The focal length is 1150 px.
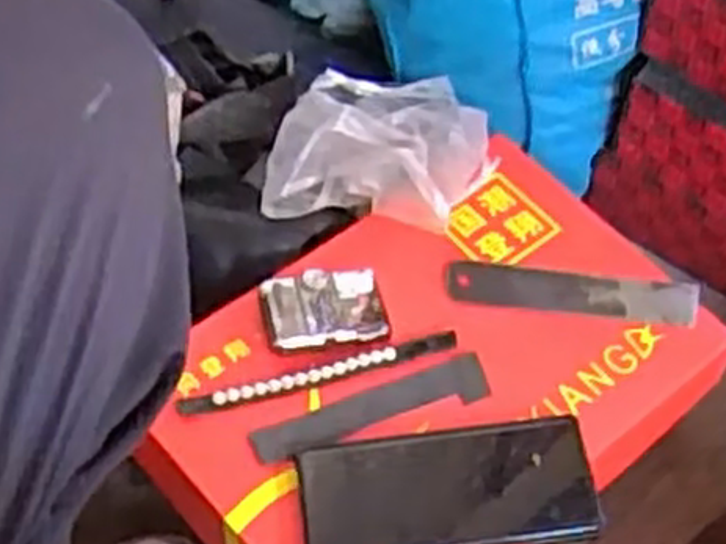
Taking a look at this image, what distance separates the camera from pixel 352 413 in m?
0.65

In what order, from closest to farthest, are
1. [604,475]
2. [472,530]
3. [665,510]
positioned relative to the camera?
1. [472,530]
2. [604,475]
3. [665,510]

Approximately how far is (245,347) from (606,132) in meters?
0.31

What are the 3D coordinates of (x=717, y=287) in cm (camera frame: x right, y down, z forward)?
(25.9, 1.1, 82.1)

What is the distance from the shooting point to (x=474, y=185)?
28.57 inches

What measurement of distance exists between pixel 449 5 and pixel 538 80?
0.08m

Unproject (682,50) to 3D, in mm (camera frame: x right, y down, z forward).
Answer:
(206, -142, 734)

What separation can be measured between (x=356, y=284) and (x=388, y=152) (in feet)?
0.28

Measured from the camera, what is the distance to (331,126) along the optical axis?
2.290 feet

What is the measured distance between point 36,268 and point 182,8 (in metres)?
0.38

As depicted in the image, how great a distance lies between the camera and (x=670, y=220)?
31.88 inches

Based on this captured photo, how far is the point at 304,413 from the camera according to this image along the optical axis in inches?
25.39

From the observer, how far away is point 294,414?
0.65 metres

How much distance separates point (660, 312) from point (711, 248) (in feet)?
0.48

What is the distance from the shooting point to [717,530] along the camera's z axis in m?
0.72

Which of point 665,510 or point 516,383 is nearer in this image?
point 516,383

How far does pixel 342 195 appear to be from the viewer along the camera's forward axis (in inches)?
28.06

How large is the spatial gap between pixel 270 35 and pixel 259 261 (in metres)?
0.16

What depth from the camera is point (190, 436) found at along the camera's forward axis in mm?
635

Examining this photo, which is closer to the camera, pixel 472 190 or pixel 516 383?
pixel 516 383

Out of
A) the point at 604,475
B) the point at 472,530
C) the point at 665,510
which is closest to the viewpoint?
the point at 472,530

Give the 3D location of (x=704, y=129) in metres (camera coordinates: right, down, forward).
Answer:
(0.224, -0.093, 0.741)

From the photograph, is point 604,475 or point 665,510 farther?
point 665,510
